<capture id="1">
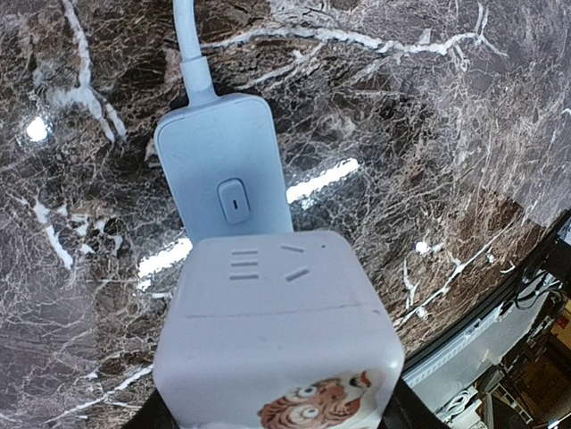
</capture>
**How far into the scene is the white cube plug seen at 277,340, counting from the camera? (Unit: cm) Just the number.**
5.9

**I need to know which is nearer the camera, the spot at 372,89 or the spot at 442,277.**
spot at 372,89

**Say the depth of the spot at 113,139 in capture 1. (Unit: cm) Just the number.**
11.5

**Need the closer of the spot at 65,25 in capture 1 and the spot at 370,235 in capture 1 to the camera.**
spot at 65,25 in capture 1

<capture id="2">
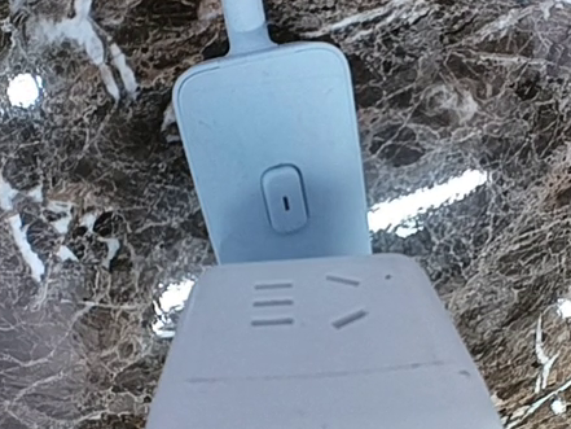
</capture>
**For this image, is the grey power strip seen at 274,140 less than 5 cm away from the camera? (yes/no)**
No.

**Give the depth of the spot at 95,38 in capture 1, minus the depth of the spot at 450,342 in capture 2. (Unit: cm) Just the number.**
2.4

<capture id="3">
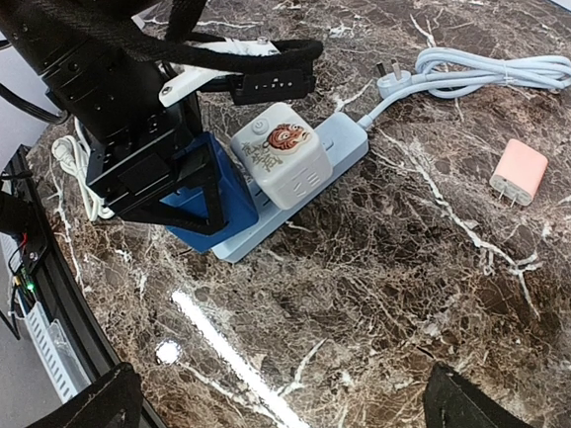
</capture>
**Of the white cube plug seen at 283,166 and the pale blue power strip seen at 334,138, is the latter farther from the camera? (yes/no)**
Yes.

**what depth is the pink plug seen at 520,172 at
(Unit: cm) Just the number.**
23.8

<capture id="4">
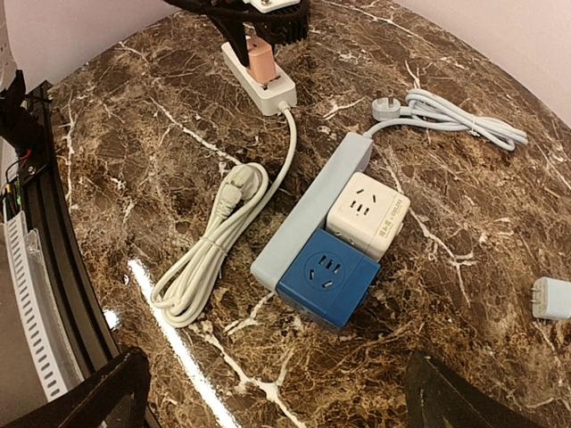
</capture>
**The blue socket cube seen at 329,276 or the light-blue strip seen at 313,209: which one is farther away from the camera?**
light-blue strip

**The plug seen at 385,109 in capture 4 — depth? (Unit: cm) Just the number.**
33.8

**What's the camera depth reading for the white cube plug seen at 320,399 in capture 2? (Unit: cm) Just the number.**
6.0

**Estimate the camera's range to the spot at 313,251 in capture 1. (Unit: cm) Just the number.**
8.9

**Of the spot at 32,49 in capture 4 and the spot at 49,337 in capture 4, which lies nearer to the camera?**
spot at 49,337 in capture 4

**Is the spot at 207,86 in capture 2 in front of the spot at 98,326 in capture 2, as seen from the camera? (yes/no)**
Yes.

